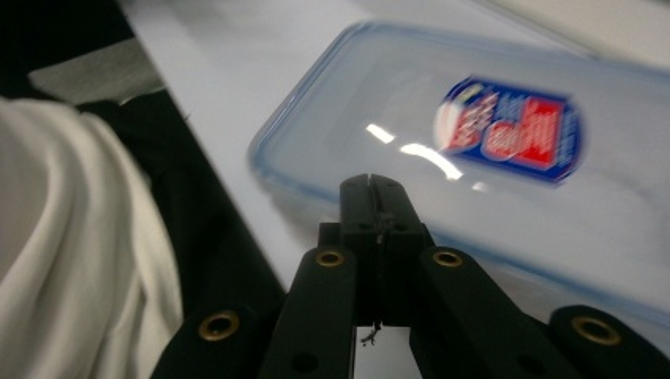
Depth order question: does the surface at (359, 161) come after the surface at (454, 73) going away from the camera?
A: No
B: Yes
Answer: A
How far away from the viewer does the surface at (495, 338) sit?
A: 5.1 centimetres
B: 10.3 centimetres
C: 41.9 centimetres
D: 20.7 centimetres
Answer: A
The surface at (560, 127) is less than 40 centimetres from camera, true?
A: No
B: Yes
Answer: B
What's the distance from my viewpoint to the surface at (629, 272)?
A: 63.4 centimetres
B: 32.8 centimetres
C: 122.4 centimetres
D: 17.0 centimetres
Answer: D
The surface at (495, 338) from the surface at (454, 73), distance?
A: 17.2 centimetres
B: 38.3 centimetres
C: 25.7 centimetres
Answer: C
